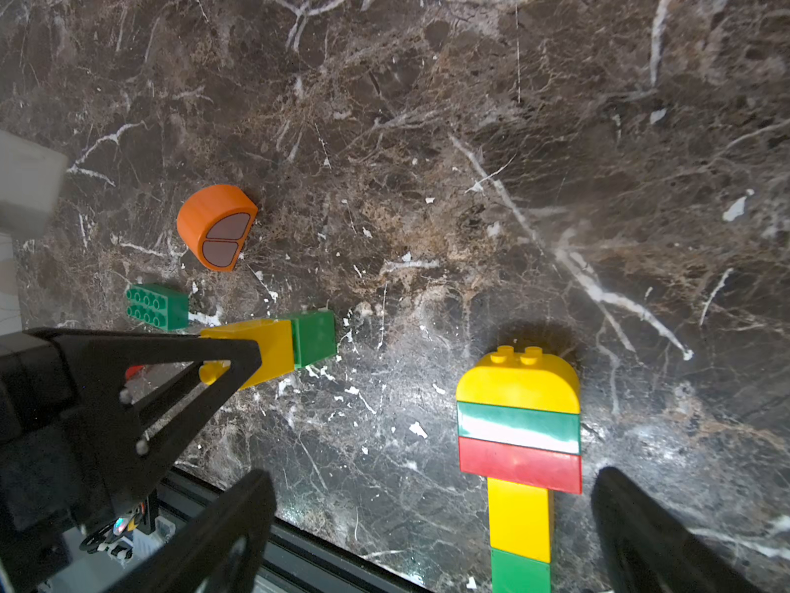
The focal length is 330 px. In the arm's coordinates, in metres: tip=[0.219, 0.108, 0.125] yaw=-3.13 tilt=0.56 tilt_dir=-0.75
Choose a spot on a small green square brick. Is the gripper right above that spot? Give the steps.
Small green square brick: pixel (519, 574)
Spot straight below the gripper: (504, 387)
Gap right in the image ≈ 0.009 m
Gap up in the image ≈ -0.096 m
Image right, in the arm's axes = (cos(yaw), sin(yaw)) = (cos(-3.13), sin(-3.13)) = (-1.000, -0.012)
Image up, in the arm's axes = (-sin(yaw), cos(yaw)) = (0.012, -1.000)
Move = gap right · image right + gap up · image up = 0.009 · (-1.000, -0.012) + (-0.096) · (0.012, -1.000) = (-0.010, 0.096) m
Goal = tip + move = (0.219, 0.108) + (-0.010, 0.096) = (0.209, 0.204) m
Length of the move = √((-0.010)² + 0.096²) = 0.097 m
Lined up (within 0.02 m)? 0.097 ≥ 0.02, so no
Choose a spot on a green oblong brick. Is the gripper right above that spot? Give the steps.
Green oblong brick: pixel (535, 429)
Spot straight below the gripper: (504, 387)
Gap right in the image ≈ 0.016 m
Gap up in the image ≈ -0.018 m
Image right, in the arm's axes = (cos(yaw), sin(yaw)) = (cos(-3.13), sin(-3.13)) = (-1.000, -0.012)
Image up, in the arm's axes = (-sin(yaw), cos(yaw)) = (0.012, -1.000)
Move = gap right · image right + gap up · image up = 0.016 · (-1.000, -0.012) + (-0.018) · (0.012, -1.000) = (-0.016, 0.018) m
Goal = tip + move = (0.219, 0.108) + (-0.016, 0.018) = (0.203, 0.126) m
Length of the move = √((-0.016)² + 0.018²) = 0.024 m
Lined up (within 0.02 m)? 0.024 ≥ 0.02, so no
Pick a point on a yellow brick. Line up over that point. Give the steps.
Yellow brick: pixel (519, 503)
Spot straight below the gripper: (504, 387)
Gap right in the image ≈ 0.008 m
Gap up in the image ≈ -0.058 m
Image right, in the arm's axes = (cos(yaw), sin(yaw)) = (cos(-3.13), sin(-3.13)) = (-1.000, -0.012)
Image up, in the arm's axes = (-sin(yaw), cos(yaw)) = (0.012, -1.000)
Move = gap right · image right + gap up · image up = 0.008 · (-1.000, -0.012) + (-0.058) · (0.012, -1.000) = (-0.009, 0.058) m
Goal = tip + move = (0.219, 0.108) + (-0.009, 0.058) = (0.210, 0.166) m
Length of the move = √((-0.009)² + 0.058²) = 0.059 m
Lined up before moving (within 0.02 m)? 0.059 ≥ 0.02, so no
